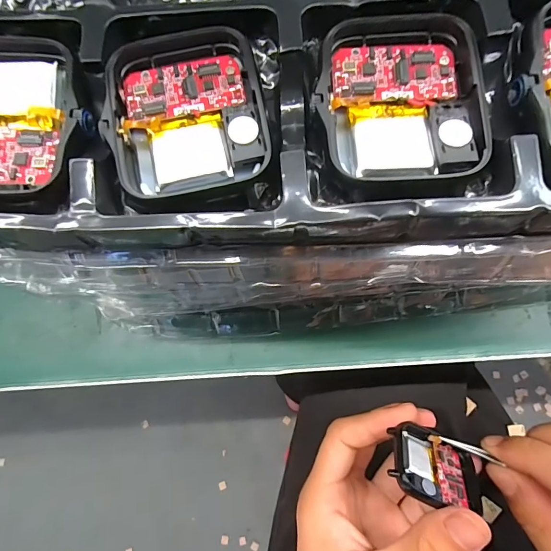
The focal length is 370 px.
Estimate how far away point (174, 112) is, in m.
0.086
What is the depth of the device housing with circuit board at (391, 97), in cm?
8.9
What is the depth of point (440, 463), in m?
0.180
